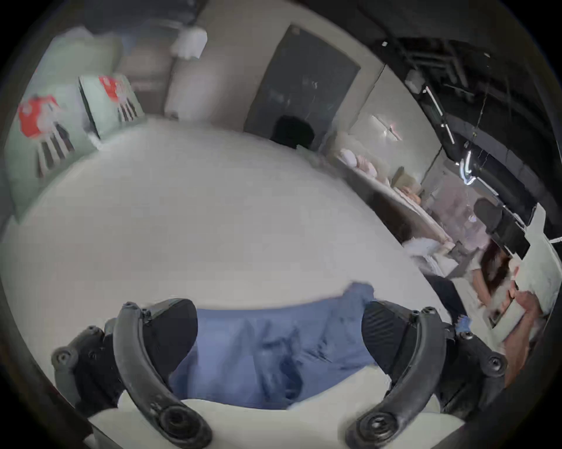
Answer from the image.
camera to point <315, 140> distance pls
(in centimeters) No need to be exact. Around 280 centimeters.
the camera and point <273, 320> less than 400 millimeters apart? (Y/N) Y.
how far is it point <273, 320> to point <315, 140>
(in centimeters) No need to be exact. Around 316 centimeters.
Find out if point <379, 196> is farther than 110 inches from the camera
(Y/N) N.
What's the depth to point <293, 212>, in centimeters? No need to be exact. Around 50 centimeters.
